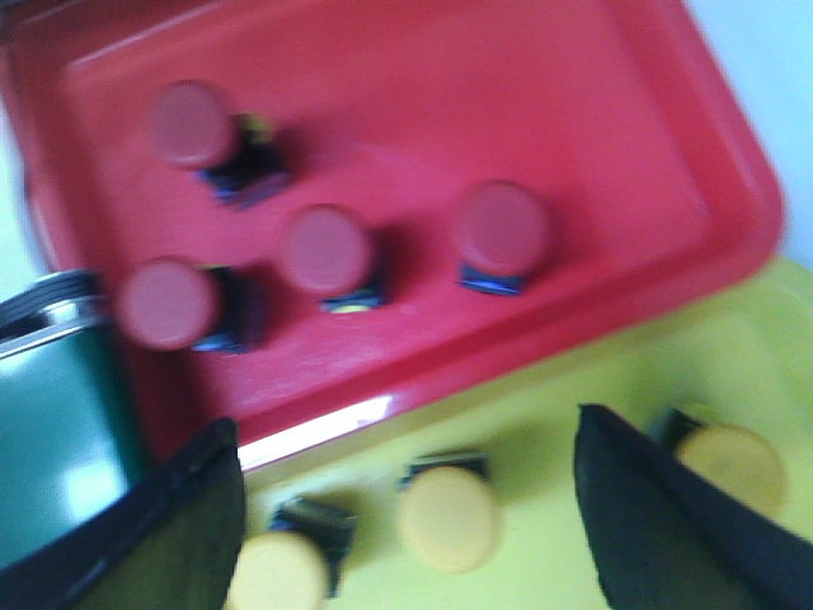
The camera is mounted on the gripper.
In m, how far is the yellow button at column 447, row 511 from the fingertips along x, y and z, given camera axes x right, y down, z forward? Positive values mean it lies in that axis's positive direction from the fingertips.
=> (0.014, 0.050, 0.116)
